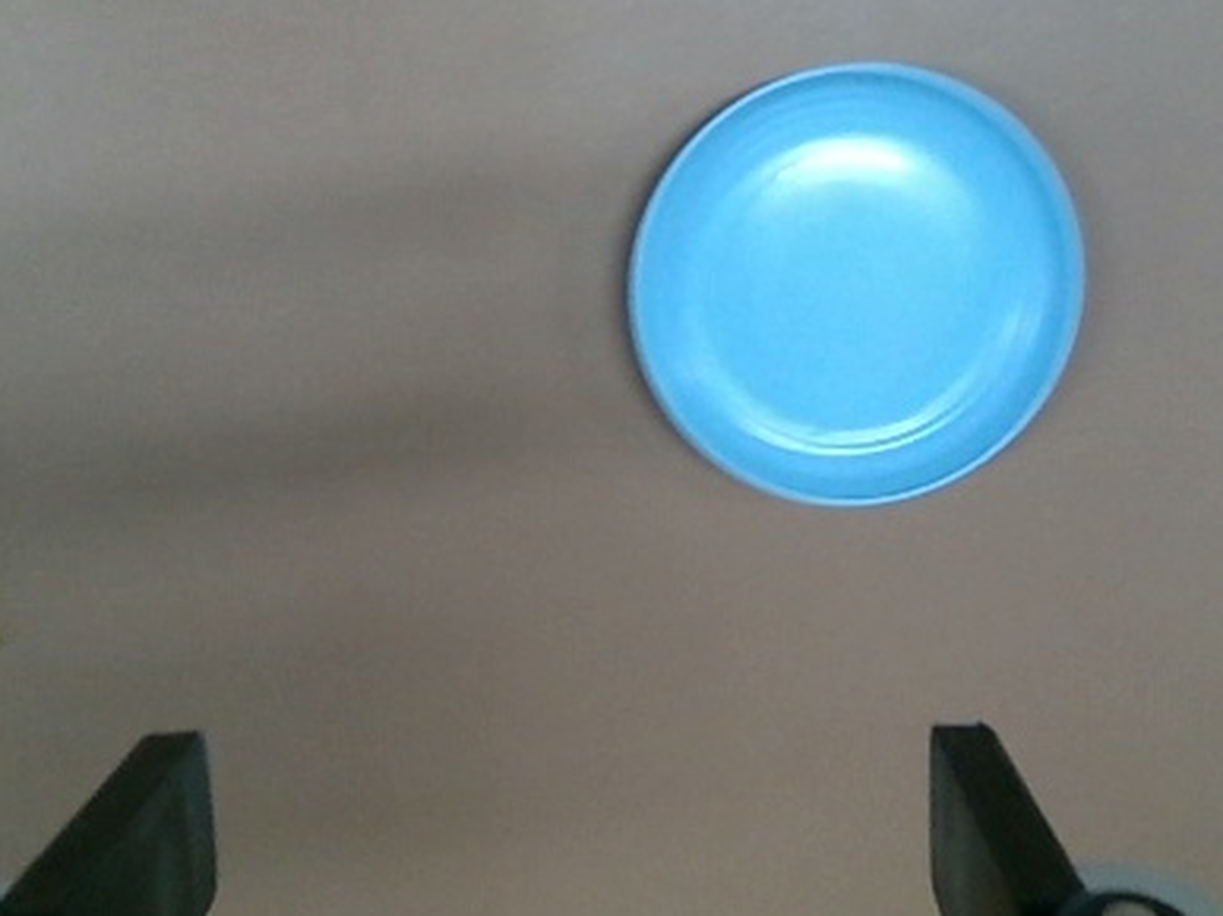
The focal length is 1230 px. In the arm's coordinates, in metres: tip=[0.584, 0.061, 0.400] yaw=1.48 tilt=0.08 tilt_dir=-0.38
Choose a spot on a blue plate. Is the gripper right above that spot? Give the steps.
Blue plate: pixel (854, 289)
Spot straight below the gripper: (639, 276)
Gap right in the picture ≈ 0.097 m
Gap up in the picture ≈ -0.011 m
Picture right, in the arm's axes = (cos(yaw), sin(yaw)) = (cos(1.48), sin(1.48)) = (0.091, 0.996)
Picture up, in the arm's axes = (-sin(yaw), cos(yaw)) = (-0.996, 0.091)
Move = gap right × picture right + gap up × picture up = 0.097 × (0.091, 0.996) + (-0.011) × (-0.996, 0.091) = (0.020, 0.096) m
Goal = tip + move = (0.584, 0.061) + (0.020, 0.096) = (0.604, 0.157) m
Distance to move = √(0.020² + 0.096²) = 0.098 m
Lined up (within 0.02 m)? 0.098 ≥ 0.02, so no
